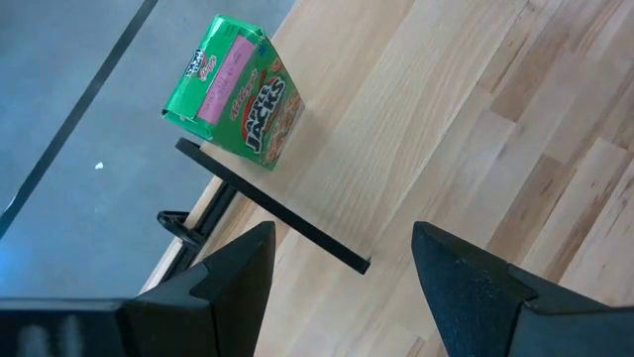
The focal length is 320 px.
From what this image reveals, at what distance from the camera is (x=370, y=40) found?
0.307m

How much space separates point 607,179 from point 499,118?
0.143 meters

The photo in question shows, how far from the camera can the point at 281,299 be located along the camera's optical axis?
43.4 cm

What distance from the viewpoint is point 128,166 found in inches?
59.80

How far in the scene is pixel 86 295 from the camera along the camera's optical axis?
147.5cm

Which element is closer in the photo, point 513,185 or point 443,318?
point 443,318

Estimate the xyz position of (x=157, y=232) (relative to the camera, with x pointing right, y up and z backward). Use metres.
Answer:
(-0.734, -0.232, -1.445)

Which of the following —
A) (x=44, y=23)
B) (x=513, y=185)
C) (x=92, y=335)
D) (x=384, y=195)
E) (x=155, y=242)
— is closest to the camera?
(x=92, y=335)

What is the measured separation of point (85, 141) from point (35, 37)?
716mm

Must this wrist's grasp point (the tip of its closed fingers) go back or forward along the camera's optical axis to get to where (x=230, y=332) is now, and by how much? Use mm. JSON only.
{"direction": "back", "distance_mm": 43}

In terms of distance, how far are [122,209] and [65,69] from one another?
0.841m

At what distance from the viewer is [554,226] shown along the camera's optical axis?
0.388 meters

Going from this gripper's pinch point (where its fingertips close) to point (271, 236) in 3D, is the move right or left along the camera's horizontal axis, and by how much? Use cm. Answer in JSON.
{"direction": "left", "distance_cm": 2.5}

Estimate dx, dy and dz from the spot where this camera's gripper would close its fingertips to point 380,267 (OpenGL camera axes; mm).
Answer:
(70, -93, -308)

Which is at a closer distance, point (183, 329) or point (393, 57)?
point (183, 329)

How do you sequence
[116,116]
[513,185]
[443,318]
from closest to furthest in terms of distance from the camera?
1. [443,318]
2. [513,185]
3. [116,116]

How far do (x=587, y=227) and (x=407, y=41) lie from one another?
0.315 m

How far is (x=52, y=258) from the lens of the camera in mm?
1532

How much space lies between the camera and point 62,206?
61.35 inches

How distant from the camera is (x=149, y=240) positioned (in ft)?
4.751

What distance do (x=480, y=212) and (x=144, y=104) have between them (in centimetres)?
161.0

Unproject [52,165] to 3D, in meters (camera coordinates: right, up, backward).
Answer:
(-1.348, 0.081, -1.601)

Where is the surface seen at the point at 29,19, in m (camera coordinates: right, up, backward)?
(-1.600, 0.893, -1.758)

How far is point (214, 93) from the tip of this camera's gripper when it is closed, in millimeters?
127

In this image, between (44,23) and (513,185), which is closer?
(513,185)

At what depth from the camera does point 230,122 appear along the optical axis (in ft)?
0.673

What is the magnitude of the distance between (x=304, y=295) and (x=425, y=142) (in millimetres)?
263
